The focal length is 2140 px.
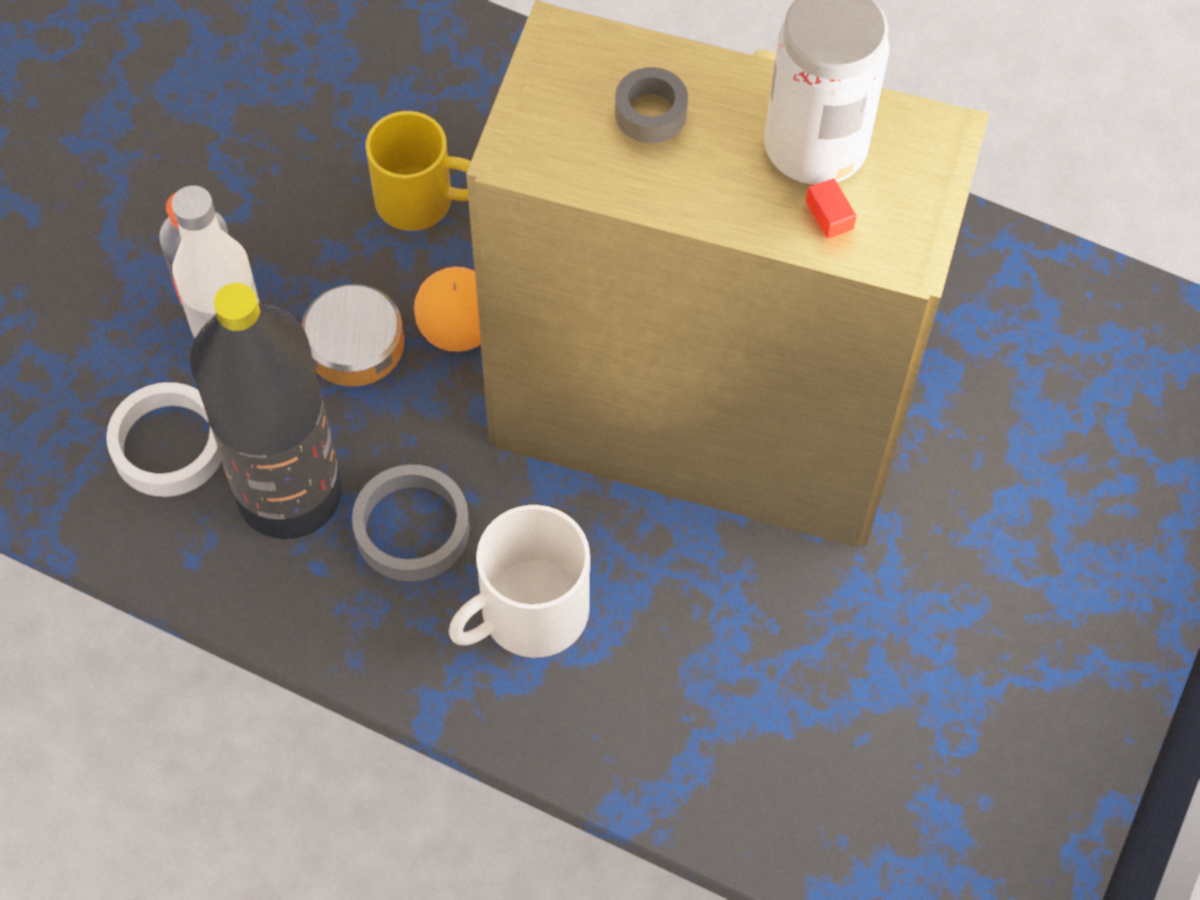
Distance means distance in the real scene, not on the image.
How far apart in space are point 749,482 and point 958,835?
0.32 meters

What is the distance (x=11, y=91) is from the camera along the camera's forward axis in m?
1.96

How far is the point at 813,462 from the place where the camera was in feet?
5.41

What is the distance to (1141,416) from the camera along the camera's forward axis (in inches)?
71.49

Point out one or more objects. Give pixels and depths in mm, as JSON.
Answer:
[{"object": "jar", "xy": [825, 88], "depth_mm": 1337}]

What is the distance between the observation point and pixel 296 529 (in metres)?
1.74

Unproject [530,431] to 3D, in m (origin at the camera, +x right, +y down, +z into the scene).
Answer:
(-0.057, -0.015, 1.750)

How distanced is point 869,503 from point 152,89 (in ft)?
2.54

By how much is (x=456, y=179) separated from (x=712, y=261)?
1.748 feet

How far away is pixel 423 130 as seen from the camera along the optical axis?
186.3cm

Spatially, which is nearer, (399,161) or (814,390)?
(814,390)

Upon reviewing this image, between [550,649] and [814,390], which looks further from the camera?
[550,649]

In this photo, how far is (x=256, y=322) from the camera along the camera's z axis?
1.51 m

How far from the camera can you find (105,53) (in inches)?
77.74

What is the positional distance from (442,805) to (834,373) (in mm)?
1126

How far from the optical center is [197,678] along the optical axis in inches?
100.44

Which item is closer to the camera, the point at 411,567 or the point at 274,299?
the point at 411,567

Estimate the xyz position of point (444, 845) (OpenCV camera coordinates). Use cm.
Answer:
(-17.9, 45.5, 246.3)
